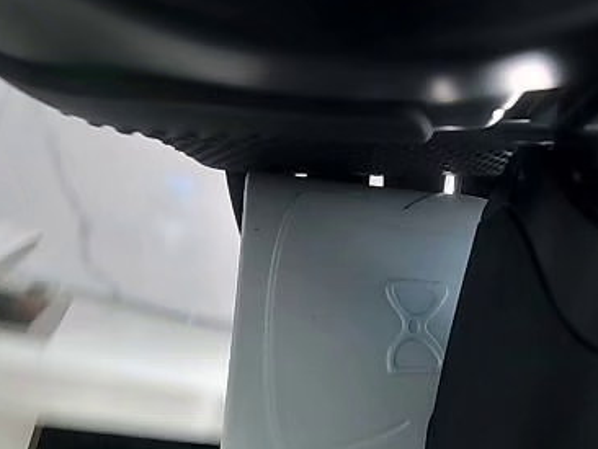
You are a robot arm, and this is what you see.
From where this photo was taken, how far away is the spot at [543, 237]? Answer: Roughly 5.6 centimeters.
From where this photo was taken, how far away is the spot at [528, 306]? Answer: Roughly 5.8 centimeters.
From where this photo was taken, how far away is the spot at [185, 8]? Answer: Roughly 5.3 centimeters.
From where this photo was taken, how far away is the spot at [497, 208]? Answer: Roughly 6.4 centimeters.
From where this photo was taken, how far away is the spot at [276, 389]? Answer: Roughly 9.1 centimeters.
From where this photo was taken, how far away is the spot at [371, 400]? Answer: Roughly 8.9 centimeters.
